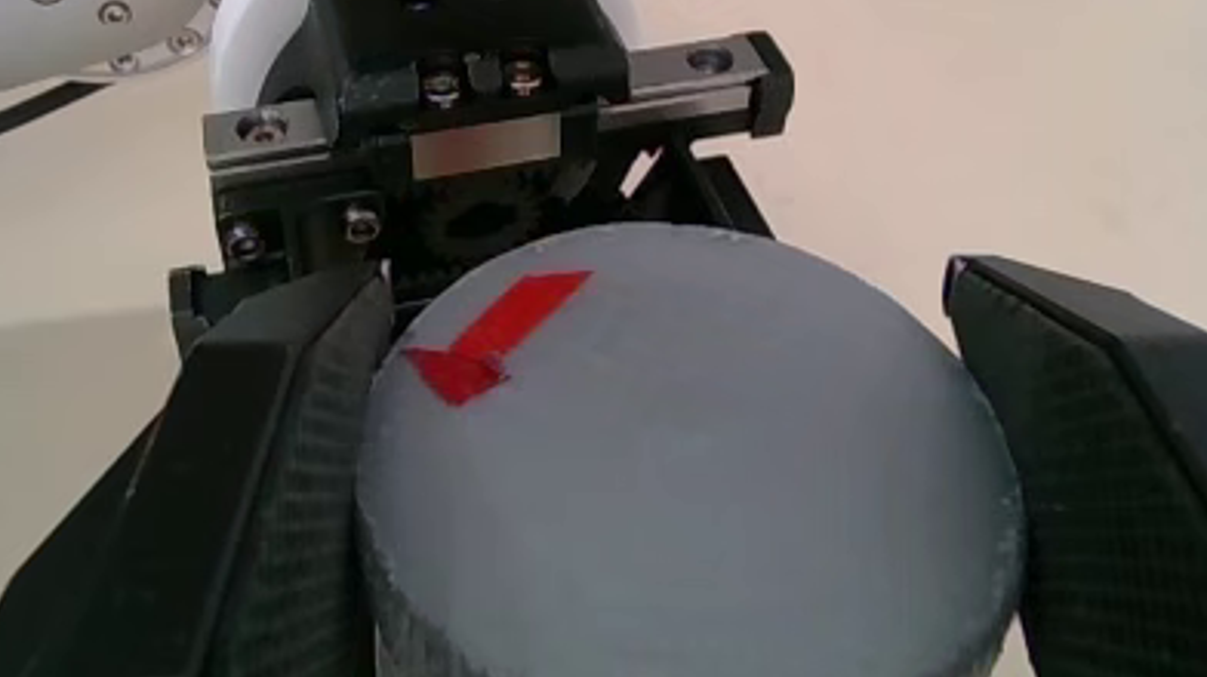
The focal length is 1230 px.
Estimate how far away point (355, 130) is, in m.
0.14
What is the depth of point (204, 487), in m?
0.07
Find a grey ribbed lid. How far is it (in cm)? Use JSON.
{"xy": [660, 478], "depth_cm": 8.4}
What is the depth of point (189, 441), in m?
0.07
